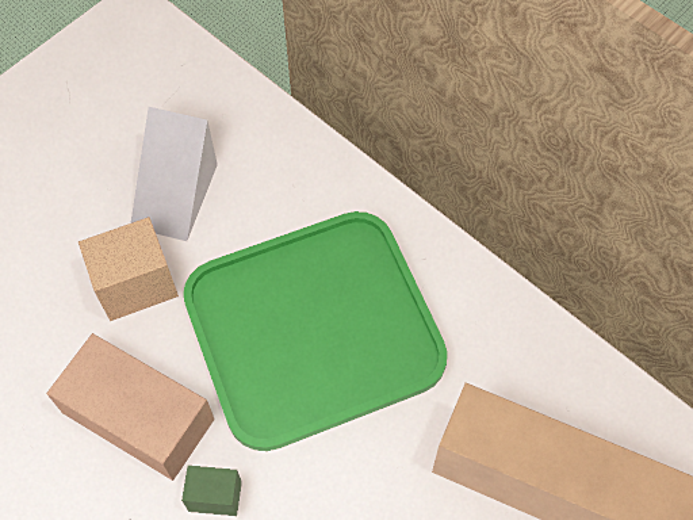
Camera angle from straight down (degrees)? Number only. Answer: 27
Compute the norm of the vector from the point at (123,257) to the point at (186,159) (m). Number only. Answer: 0.111
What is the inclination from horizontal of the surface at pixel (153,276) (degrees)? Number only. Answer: 89
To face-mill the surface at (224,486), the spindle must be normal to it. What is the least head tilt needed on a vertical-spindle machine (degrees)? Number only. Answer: 0
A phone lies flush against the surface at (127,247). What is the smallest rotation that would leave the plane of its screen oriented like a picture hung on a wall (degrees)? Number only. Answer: 90
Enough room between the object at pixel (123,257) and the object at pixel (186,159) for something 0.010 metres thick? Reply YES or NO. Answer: YES
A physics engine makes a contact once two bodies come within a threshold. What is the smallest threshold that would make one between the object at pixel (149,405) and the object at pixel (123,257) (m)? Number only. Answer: 0.030
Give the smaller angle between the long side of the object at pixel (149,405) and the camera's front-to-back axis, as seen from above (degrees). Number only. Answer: 59
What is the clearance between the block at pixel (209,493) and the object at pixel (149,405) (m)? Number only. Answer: 0.012
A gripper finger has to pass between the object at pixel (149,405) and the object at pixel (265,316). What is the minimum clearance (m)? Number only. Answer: 0.008
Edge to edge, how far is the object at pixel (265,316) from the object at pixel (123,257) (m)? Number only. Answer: 0.005
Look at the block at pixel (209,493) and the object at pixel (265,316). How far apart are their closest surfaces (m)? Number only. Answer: 0.027
